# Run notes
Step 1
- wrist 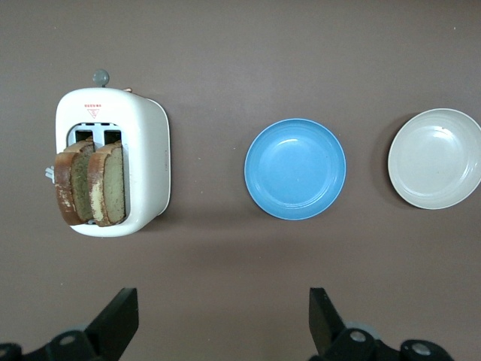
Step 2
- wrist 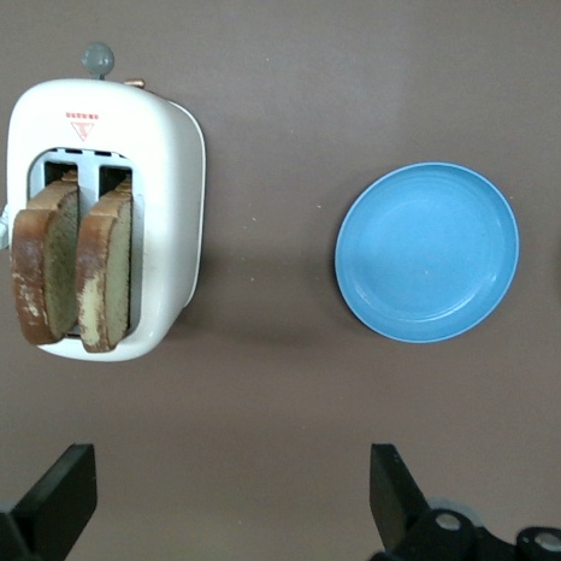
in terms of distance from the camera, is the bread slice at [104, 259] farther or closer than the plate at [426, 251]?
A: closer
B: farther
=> A: closer
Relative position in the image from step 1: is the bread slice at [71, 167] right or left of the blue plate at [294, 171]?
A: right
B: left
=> B: left
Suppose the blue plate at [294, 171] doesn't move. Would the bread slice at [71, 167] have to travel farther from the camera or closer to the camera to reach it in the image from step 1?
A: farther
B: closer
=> A: farther
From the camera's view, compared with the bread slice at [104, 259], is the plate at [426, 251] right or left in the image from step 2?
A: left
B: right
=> B: right
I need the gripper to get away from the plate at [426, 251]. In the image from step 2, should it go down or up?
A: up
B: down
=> B: down
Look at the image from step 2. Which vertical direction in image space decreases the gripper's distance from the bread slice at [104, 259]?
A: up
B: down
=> A: up
